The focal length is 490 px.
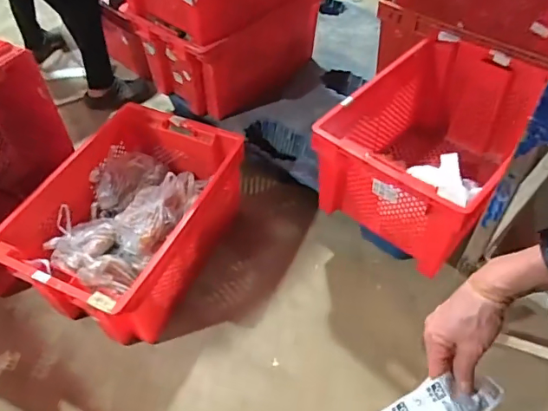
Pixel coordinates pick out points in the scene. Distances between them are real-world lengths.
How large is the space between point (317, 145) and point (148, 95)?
3.731ft

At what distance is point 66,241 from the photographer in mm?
1366

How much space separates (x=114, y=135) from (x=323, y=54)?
1.04 m

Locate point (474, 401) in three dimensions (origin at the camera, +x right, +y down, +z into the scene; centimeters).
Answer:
(21.0, 20.5, 52.3)

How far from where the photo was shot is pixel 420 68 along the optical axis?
1.49 meters

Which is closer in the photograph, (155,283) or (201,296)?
(155,283)

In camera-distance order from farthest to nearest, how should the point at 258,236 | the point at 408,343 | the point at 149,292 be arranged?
the point at 258,236 → the point at 408,343 → the point at 149,292

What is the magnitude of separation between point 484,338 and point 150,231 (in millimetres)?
995

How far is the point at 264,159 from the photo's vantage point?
1648 mm

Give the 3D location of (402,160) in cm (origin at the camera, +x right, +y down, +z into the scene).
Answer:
(41.0, -14.3, 155.7)

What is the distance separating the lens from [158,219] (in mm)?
1332

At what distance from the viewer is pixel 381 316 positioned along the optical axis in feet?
4.70

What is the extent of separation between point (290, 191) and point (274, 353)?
0.54 metres

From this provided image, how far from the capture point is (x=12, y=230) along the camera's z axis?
1.30 m

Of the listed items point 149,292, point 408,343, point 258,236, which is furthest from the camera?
point 258,236

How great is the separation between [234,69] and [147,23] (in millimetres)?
330

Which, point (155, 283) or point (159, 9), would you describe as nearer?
point (155, 283)

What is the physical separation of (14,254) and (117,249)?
0.903 ft

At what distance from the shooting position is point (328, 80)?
1.98 meters

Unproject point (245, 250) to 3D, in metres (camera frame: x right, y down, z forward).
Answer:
(-0.089, 0.140, 1.528)

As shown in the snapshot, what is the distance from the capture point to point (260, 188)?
5.508 feet

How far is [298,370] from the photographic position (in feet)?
4.27
